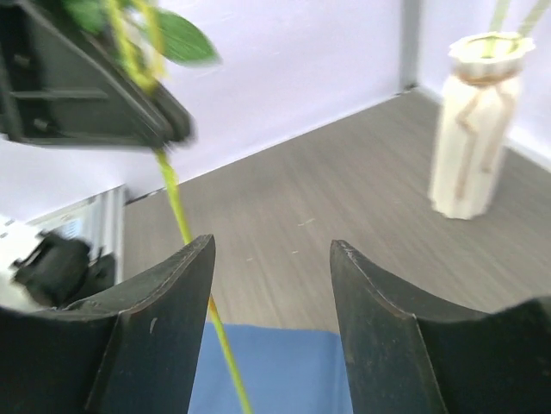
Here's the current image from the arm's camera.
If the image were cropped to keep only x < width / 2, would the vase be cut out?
yes

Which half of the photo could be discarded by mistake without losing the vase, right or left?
left

